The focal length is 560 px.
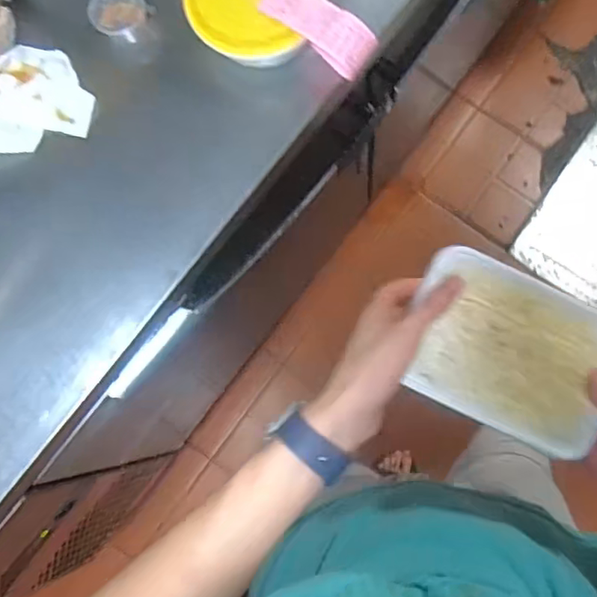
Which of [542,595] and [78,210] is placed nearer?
[542,595]

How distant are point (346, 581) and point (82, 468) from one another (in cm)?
62.5

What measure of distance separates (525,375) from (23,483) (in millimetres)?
626

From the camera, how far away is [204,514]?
37.3cm

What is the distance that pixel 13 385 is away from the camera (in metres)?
0.76

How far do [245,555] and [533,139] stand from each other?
146.3cm

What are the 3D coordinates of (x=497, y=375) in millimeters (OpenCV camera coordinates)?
(153, 59, 413)

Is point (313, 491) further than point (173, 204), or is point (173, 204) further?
point (173, 204)

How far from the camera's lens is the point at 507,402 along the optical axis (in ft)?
1.35

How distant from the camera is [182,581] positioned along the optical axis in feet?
1.17

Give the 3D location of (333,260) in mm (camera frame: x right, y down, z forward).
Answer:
(97, -96, 1457)

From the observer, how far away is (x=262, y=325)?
1412mm

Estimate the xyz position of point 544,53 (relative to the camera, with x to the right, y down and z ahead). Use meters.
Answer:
(0.698, -0.692, 1.532)

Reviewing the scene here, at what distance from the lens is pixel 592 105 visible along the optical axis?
61.35 inches

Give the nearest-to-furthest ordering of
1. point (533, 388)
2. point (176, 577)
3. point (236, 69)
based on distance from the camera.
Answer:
point (176, 577) → point (533, 388) → point (236, 69)

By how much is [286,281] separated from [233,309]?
146mm

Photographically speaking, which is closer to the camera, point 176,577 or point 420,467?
point 176,577

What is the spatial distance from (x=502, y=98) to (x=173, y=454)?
1307 mm

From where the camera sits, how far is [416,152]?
4.884 ft

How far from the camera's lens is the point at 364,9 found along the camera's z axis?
815mm

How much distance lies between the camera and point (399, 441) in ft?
4.52

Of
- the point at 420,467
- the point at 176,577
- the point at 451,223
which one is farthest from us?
the point at 451,223

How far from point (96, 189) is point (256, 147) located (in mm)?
226
